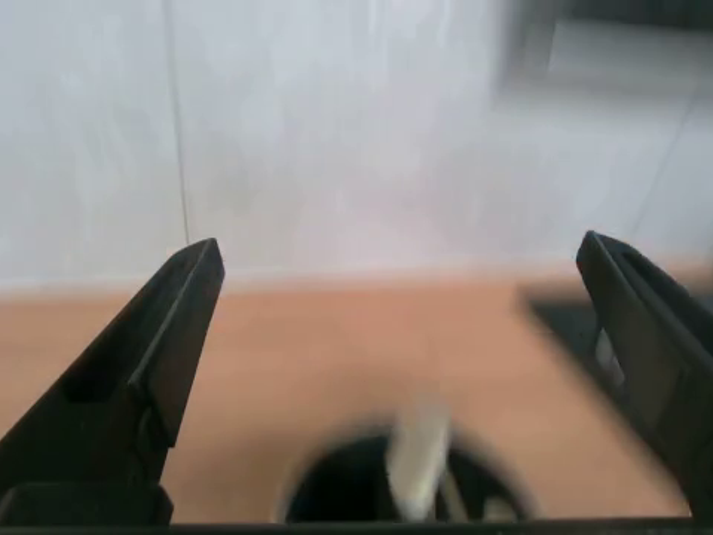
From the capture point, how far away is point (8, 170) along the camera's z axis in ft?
1.985

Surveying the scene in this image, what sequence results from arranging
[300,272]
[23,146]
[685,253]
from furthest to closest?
[685,253], [300,272], [23,146]

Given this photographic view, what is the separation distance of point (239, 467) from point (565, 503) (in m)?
0.331

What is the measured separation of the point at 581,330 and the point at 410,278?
11.12 inches

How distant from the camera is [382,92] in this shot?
0.660 meters

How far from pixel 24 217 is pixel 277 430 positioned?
1.446 ft

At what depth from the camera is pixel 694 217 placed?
0.918 metres

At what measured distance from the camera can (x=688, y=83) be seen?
0.668 metres

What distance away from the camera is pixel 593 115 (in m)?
0.762

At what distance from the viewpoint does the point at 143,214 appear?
67.7cm

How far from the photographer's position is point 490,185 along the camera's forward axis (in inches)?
30.99

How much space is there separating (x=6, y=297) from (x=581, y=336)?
805 mm

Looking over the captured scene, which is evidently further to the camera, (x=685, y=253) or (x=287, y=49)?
(x=685, y=253)

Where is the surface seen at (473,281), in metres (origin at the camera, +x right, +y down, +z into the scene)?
(0.203, 0.025, 0.845)

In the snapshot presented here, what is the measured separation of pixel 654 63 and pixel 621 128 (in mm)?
184

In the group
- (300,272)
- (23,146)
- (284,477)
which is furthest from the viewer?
(300,272)

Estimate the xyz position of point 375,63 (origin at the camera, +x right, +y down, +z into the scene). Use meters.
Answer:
(0.025, -0.265, 0.636)

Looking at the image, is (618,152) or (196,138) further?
(618,152)

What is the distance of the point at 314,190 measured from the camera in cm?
71.7

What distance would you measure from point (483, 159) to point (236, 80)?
38.1 centimetres

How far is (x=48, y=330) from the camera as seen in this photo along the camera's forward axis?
58.9 cm

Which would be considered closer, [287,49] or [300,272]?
[287,49]

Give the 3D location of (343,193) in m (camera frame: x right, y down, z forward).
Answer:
(-0.018, -0.109, 0.731)
